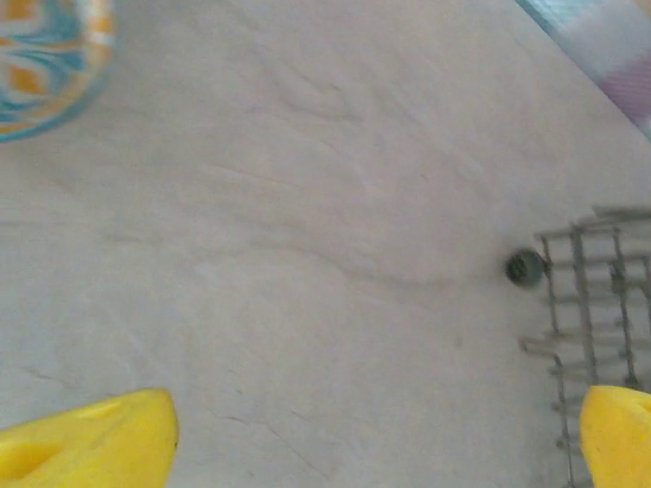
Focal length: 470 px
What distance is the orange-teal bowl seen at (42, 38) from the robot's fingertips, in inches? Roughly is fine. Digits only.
11
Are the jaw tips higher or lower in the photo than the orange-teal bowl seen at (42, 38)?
lower
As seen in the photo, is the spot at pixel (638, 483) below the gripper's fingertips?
yes
